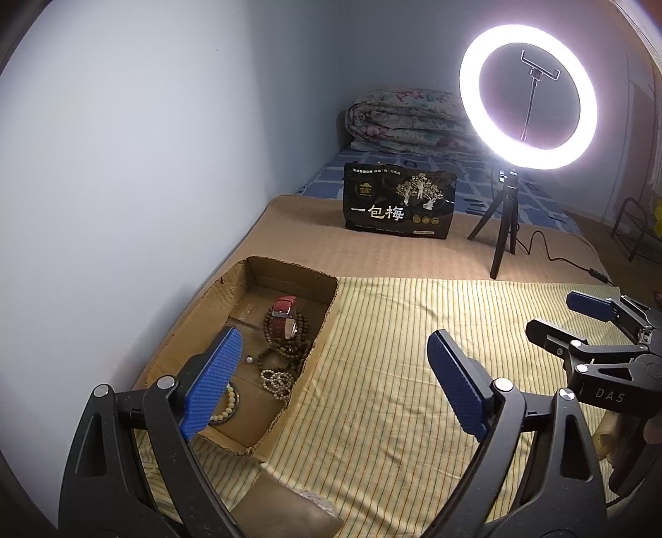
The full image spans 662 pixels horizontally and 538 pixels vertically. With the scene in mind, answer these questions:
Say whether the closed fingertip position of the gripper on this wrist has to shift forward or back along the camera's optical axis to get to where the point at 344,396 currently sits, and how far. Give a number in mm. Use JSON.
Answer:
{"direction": "forward", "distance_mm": 147}

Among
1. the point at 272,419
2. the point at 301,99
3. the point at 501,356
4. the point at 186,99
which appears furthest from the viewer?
the point at 301,99

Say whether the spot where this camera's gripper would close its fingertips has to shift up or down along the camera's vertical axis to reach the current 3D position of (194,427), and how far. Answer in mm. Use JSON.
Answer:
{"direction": "down", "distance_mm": 19}

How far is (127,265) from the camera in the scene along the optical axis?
0.285m

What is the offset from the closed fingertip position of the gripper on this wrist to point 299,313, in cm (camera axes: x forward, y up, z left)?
(23.5, -4.2, 4.7)

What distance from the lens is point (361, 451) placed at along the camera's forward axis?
22.2cm

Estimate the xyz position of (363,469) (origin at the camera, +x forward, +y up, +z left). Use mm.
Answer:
(205, -223, -34)

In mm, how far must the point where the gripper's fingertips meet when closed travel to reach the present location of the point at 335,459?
201

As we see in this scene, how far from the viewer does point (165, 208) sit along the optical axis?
0.345m

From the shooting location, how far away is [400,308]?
15.02 inches

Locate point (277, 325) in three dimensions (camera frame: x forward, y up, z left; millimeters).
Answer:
(302, -78, 67)

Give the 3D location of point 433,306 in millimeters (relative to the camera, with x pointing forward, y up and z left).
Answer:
(376, -72, -161)

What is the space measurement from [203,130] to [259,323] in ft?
1.175

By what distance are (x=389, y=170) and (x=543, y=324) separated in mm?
417

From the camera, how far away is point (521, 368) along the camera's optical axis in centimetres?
26.5

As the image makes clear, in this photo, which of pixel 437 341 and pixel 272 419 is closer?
pixel 437 341

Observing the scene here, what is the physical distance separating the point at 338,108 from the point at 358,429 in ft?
4.073

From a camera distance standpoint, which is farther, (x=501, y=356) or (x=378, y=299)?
(x=378, y=299)

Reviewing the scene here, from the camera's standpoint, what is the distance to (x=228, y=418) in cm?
24.6

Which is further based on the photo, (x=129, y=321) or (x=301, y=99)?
(x=301, y=99)

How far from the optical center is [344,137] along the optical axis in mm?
1214

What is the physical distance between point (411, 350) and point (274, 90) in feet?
2.229

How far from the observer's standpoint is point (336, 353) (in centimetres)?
32.6

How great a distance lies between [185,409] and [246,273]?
0.352 m

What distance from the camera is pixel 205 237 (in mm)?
450

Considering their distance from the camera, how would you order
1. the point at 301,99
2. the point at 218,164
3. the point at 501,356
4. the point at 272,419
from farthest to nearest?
the point at 301,99, the point at 218,164, the point at 501,356, the point at 272,419

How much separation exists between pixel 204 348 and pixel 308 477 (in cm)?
22.6
